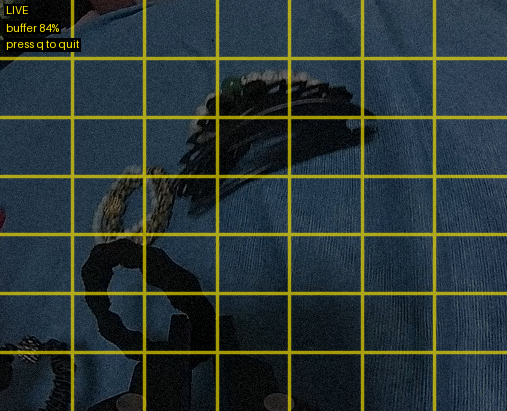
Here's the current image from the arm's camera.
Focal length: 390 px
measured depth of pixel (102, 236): 0.224 m.
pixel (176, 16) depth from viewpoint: 0.420 m.
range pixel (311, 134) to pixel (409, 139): 0.051 m.
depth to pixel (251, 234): 0.188 m.
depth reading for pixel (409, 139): 0.186 m.
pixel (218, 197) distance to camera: 0.210 m.
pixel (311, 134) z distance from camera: 0.193 m.
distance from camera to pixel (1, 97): 0.516 m.
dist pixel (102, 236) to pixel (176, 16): 0.315 m.
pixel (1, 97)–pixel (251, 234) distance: 0.554 m.
